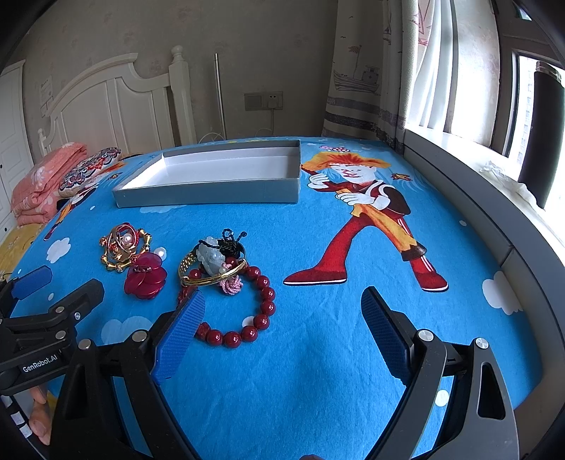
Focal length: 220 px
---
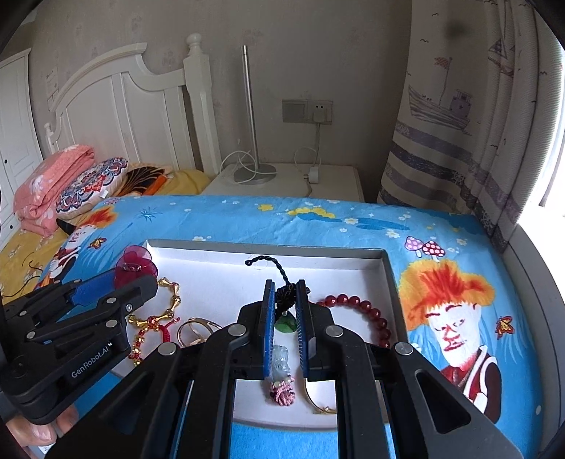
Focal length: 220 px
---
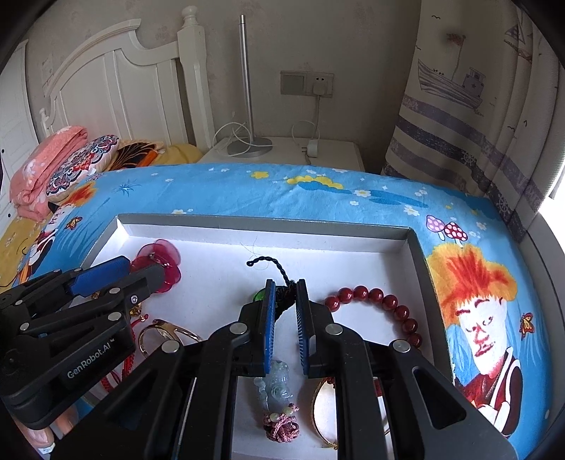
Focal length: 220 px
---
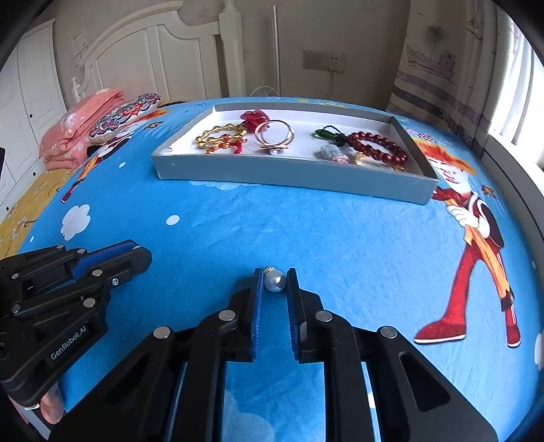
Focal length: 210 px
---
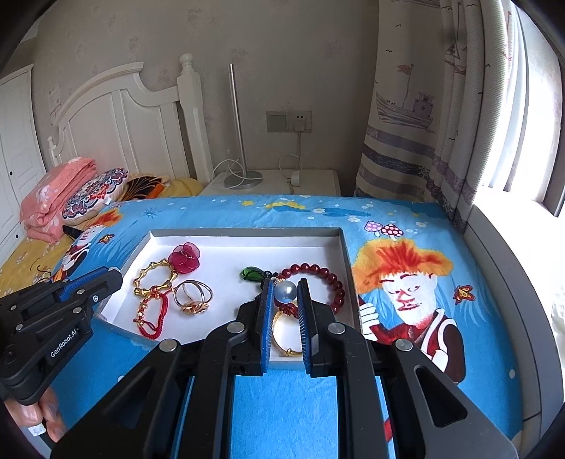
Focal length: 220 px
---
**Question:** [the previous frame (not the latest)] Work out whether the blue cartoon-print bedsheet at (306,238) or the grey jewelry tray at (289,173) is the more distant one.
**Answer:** the grey jewelry tray

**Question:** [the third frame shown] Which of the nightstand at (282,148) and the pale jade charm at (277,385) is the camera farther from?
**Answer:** the nightstand

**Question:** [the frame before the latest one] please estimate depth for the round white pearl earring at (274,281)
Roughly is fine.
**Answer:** 12 centimetres

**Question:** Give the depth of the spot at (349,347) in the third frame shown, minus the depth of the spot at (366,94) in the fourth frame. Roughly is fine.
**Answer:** -64 centimetres

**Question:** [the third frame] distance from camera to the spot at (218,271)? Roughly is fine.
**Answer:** 17 centimetres

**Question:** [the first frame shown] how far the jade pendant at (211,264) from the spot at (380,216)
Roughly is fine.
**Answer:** 19 centimetres

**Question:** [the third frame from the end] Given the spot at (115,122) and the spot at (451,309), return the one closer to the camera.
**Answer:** the spot at (451,309)

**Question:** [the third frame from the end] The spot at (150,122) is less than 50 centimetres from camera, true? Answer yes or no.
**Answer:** no

